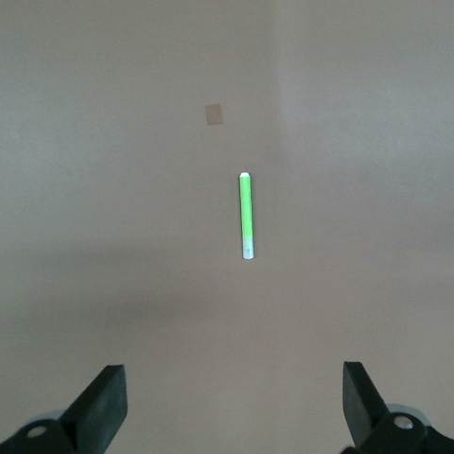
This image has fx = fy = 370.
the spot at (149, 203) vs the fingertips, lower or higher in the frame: Higher.
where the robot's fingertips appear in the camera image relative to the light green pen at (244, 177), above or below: Below.
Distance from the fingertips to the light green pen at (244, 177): 41.6 cm.
